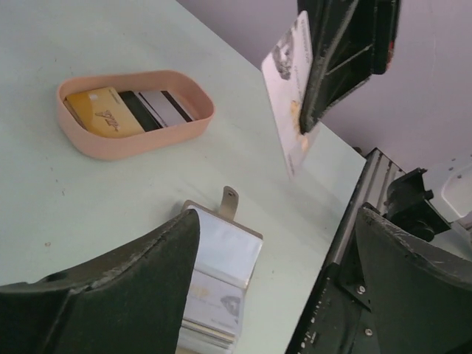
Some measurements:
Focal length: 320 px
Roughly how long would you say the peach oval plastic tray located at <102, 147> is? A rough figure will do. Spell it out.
Seven inches.
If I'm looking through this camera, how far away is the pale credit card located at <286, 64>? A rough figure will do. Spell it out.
Six inches.
